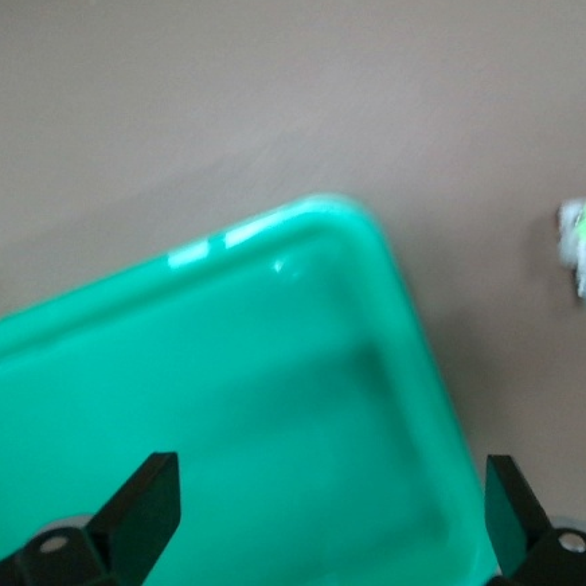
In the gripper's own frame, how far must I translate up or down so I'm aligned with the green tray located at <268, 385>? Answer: down by 0.026 metres
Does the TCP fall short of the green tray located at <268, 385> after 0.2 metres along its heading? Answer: no
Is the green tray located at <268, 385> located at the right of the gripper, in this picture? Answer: no
